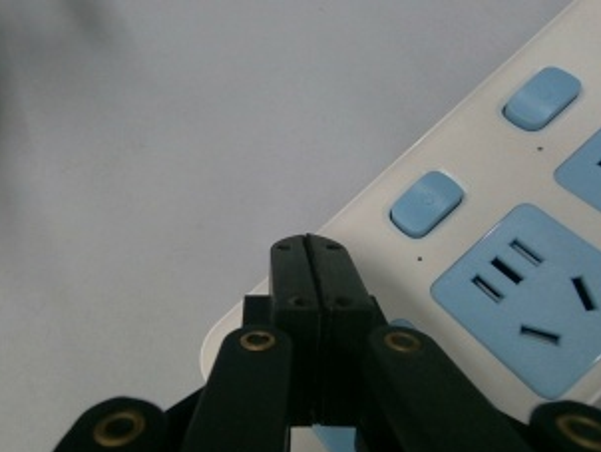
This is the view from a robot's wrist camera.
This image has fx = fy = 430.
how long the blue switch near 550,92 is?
1.9 cm
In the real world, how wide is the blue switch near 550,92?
1.1 cm
